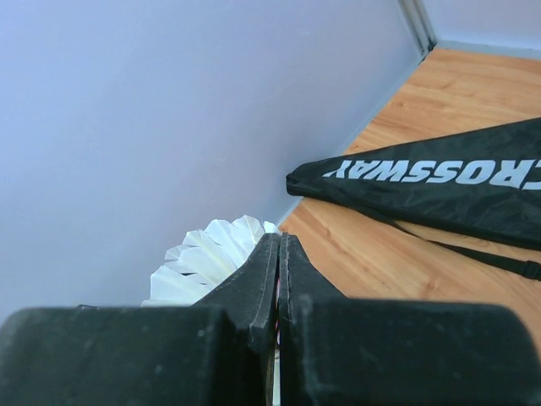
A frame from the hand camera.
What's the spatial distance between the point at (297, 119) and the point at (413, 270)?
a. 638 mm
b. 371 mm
b
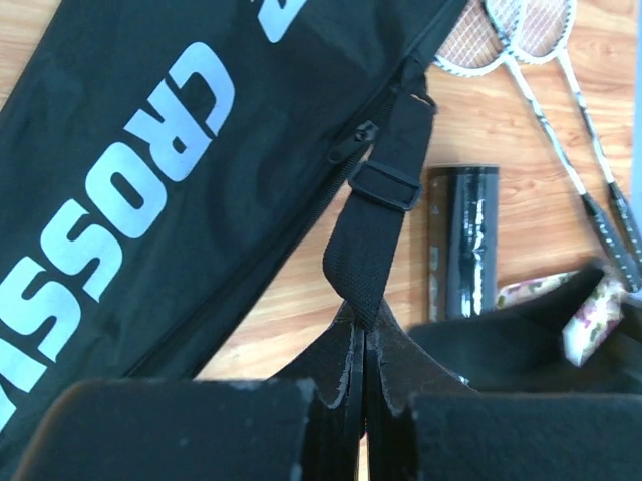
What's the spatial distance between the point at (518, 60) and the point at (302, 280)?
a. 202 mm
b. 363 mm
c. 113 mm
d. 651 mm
b
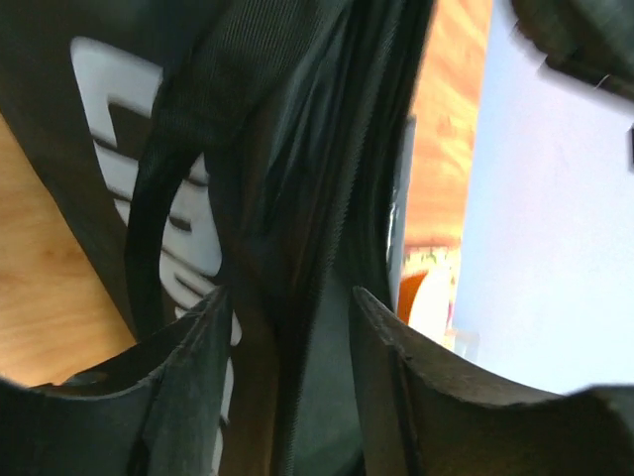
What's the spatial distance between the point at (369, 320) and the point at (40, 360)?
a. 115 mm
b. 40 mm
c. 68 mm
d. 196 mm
d
